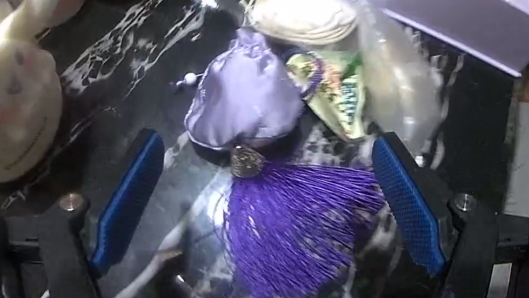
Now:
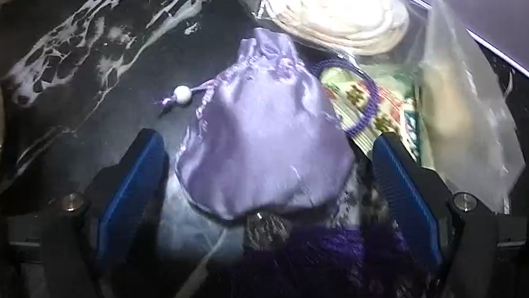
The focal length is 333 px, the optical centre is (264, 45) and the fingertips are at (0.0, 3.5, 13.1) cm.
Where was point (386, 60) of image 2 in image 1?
[335, 48]
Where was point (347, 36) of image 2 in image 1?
[305, 32]
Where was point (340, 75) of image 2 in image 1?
[299, 59]
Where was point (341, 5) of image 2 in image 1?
[300, 11]
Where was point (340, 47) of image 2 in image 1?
[300, 40]
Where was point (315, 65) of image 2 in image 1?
[283, 53]
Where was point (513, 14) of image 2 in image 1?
[453, 9]
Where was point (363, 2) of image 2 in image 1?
[317, 8]
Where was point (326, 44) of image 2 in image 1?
[290, 38]
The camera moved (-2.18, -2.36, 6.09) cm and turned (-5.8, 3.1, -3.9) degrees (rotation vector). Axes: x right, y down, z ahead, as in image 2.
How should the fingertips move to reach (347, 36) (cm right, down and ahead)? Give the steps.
In image 1: (305, 32)
Lens distortion: small
Without the rotation = (305, 32) rotated by (5.8, -3.1, 3.9) degrees = (289, 0)
Disparity in x = 289 - 347 = -58 px
Pixels from centre = 289 - 264 = 25 px
Depth = (focal length * move right - pixels from centre * move ahead) / disparity = (333 * (-2.18) - 25 * 6.09) / (-58) = (-725.94 - 152.25) / (-58) = -878.19 / (-58) = 15.1 cm
Right of the camera = (x - centre x) * depth / focal length = (347 - 264) * 15.1 / 333 = 3.8 cm
Down from the camera = (y - centre y) * depth / focal length = (36 - 45) * 15.1 / 333 = -0.4 cm
From the fingertips = (right, down, depth) - fingertips = (3.8, -0.4, 15.1) - (0.0, 3.5, 13.1) = (3.8, -3.9, 2.0) cm
If I closed now, would that point be between the fingertips? no
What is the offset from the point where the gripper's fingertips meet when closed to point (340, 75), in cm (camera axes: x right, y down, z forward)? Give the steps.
In image 1: (299, 59)
Lens distortion: small
Without the rotation = (299, 59) rotated by (5.8, -3.1, 3.9) degrees = (281, 27)
Disparity in x = 281 - 340 = -59 px
Pixels from centre = 281 - 264 = 17 px
Depth = (focal length * move right - pixels from centre * move ahead) / disparity = (333 * (-2.18) - 17 * 6.09) / (-59) = (-725.94 - 103.53) / (-59) = -829.47 / (-59) = 14.1 cm
Right of the camera = (x - centre x) * depth / focal length = (340 - 264) * 14.1 / 333 = 3.2 cm
Down from the camera = (y - centre y) * depth / focal length = (75 - 45) * 14.1 / 333 = 1.3 cm
From the fingertips = (right, down, depth) - fingertips = (3.2, 1.3, 14.1) - (0.0, 3.5, 13.1) = (3.2, -2.2, 1.0) cm
If I closed now, would that point be between the fingertips? no
